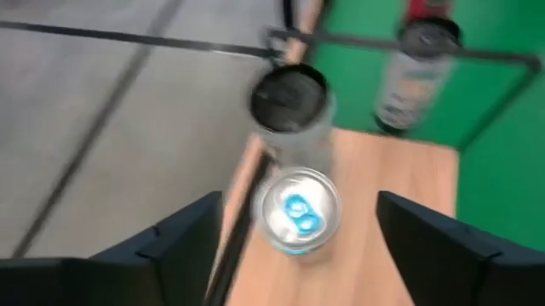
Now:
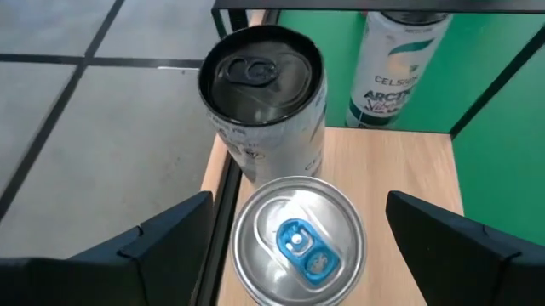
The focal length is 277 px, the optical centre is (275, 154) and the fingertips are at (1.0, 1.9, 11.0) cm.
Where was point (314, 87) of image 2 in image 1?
[320, 111]
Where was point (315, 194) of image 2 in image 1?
[315, 181]
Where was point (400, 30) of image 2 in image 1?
[412, 59]
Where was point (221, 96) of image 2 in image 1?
[261, 109]
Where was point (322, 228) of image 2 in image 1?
[314, 202]
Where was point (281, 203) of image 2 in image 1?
[292, 184]
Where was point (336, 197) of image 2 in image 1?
[329, 186]
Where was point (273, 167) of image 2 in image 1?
[292, 159]
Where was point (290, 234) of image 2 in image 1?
[294, 204]
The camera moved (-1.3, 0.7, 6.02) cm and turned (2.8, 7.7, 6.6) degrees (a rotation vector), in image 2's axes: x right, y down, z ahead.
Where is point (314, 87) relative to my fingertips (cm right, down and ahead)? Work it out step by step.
Match in image 1: (320, 111)
Lens distortion: small
Without the rotation = (320, 111) rotated by (-2.8, -7.7, -6.6) degrees = (278, 123)
Shift in x = 278 - 314 = -36 px
Pixels from centre = 278 - 275 = 3 px
Depth = (focal length * move right - pixels from centre * move ahead) / shift = (277 * (-1.3) - 3 * 6.02) / (-36) = (-360.1 - 18.06) / (-36) = -378.16 / (-36) = 10.5 cm
Right of the camera = (x - centre x) * depth / focal length = (314 - 275) * 10.5 / 277 = 1.5 cm
Down from the camera = (y - centre y) * depth / focal length = (87 - 154) * 10.5 / 277 = -2.5 cm
Offset = (right, down, depth) - fingertips = (1.5, -2.5, 10.5) - (1.0, 1.9, 11.0) = (0.5, -4.4, -0.5) cm
Would the fingertips close on that exact spot? no
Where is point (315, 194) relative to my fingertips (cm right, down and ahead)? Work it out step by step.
Match in image 1: (315, 181)
Lens distortion: small
Without the rotation = (315, 181) rotated by (-2.8, -7.7, -6.6) degrees = (281, 192)
Shift in x = 281 - 315 = -34 px
Pixels from centre = 281 - 275 = 6 px
Depth = (focal length * move right - pixels from centre * move ahead) / shift = (277 * (-1.3) - 6 * 6.02) / (-34) = (-360.1 - 36.12) / (-34) = -396.22 / (-34) = 11.7 cm
Right of the camera = (x - centre x) * depth / focal length = (315 - 275) * 11.7 / 277 = 1.7 cm
Down from the camera = (y - centre y) * depth / focal length = (194 - 154) * 11.7 / 277 = 1.7 cm
Offset = (right, down, depth) - fingertips = (1.7, 1.7, 11.7) - (1.0, 1.9, 11.0) = (0.7, -0.2, 0.7) cm
Would the fingertips close on that exact spot? maybe
